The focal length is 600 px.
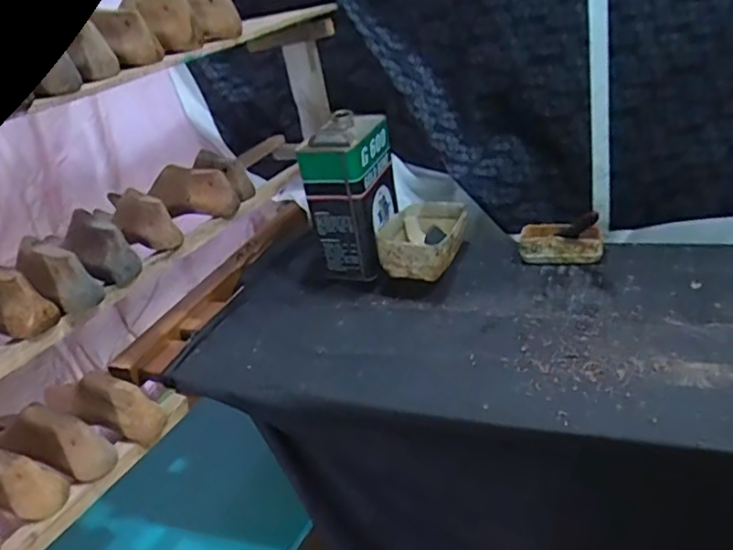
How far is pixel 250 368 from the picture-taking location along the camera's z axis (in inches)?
33.53

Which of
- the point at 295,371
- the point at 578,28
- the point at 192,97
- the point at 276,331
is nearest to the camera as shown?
the point at 295,371

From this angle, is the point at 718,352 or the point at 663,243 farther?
the point at 663,243

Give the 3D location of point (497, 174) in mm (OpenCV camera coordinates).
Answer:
(256, -197, 1163)

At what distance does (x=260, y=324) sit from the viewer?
3.101 ft

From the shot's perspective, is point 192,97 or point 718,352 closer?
point 718,352

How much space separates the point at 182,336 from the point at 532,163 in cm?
70.6

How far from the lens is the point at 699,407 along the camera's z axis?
63.9 cm

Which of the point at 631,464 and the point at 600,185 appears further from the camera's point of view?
the point at 600,185

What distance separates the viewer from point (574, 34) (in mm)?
1059

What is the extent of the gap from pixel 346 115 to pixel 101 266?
487mm

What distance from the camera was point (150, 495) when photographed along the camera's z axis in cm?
93.7

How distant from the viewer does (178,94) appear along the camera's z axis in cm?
138.8

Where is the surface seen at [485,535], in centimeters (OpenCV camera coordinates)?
(15.6, 34.1, 78.0)

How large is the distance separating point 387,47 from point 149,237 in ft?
2.033

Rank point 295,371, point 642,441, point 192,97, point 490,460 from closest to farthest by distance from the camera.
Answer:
1. point 642,441
2. point 490,460
3. point 295,371
4. point 192,97

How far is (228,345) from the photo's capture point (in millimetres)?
897

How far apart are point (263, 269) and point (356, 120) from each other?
332 mm

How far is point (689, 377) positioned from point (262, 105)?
997 millimetres

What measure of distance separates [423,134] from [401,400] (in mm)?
623

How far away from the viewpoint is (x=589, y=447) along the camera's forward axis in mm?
639

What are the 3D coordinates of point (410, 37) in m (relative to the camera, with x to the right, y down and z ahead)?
(0.088, -0.473, 1.186)

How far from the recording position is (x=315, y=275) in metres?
1.086
